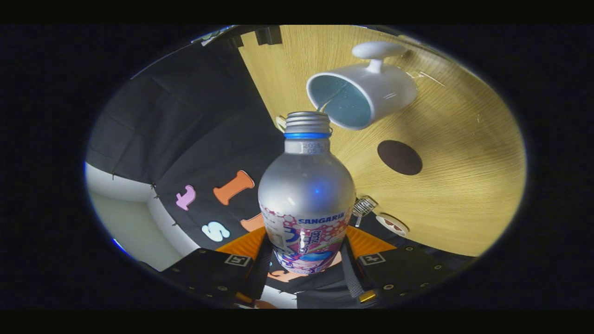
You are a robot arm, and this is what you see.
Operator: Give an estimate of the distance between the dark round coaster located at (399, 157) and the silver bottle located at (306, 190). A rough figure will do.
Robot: I'd say 0.18m.
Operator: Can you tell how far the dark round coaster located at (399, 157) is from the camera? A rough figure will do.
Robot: 0.18m from the camera.
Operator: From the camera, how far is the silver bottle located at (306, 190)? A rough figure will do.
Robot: Estimated at 0.07m.
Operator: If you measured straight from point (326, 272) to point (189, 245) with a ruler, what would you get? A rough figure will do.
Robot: My estimate is 1.01m.
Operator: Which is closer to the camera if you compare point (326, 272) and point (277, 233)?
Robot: Point (277, 233) sits closer.
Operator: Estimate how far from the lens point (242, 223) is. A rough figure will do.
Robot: Roughly 0.75m from the viewpoint.
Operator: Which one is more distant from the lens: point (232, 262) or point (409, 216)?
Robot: I'd go with point (409, 216).
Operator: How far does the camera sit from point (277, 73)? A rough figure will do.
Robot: Close to 0.24m.
